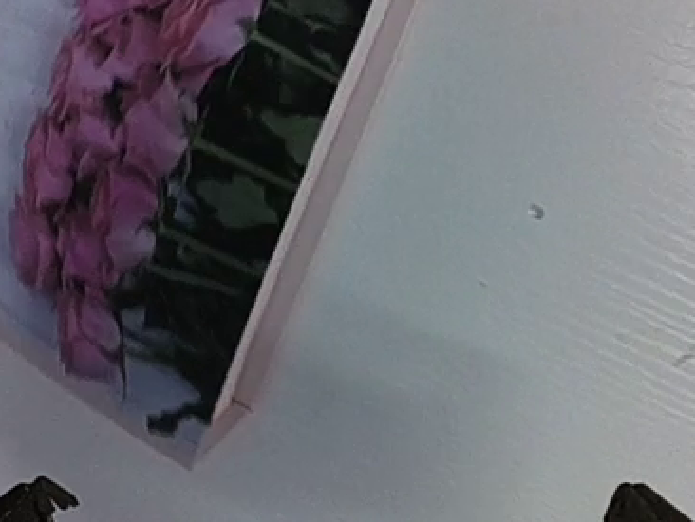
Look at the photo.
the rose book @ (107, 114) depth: 15.9 cm
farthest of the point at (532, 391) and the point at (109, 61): the point at (532, 391)
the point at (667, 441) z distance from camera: 17.7 cm
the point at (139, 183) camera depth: 16.0 cm
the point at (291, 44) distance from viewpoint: 14.1 cm
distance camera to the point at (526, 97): 17.0 cm
